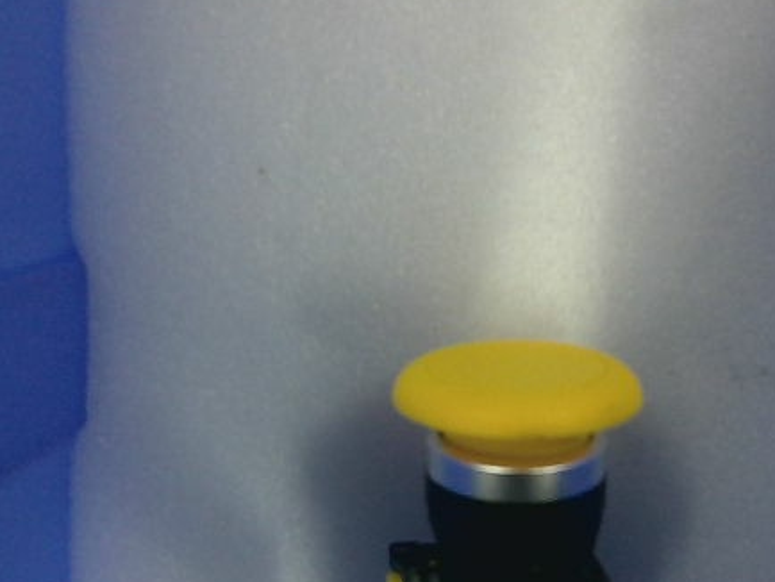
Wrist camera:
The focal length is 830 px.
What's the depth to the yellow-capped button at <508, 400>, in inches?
Approximately 5.3 inches
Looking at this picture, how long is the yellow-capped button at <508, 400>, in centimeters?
Approximately 4.5 centimeters
